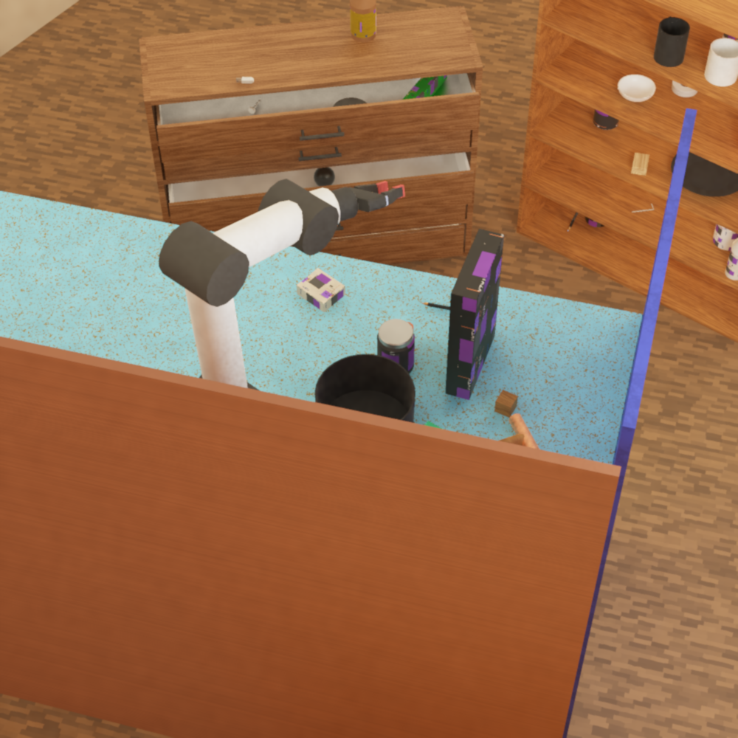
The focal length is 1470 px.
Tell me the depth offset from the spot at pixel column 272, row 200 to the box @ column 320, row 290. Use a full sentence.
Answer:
Depth-wise, the box @ column 320, row 290 exceeds the spot at pixel column 272, row 200 by 1.4 ft.
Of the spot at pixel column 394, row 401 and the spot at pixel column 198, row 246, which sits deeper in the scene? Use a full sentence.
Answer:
Between the spot at pixel column 198, row 246 and the spot at pixel column 394, row 401, the one that lies farther from the camera is the spot at pixel column 394, row 401.
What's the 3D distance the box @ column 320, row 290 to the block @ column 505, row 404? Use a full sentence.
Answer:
The Euclidean distance from the box @ column 320, row 290 to the block @ column 505, row 404 measures 1.6 ft.
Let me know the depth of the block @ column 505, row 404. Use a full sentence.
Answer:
Seen from the camera, the block @ column 505, row 404 lies at a depth of 9.8 ft.
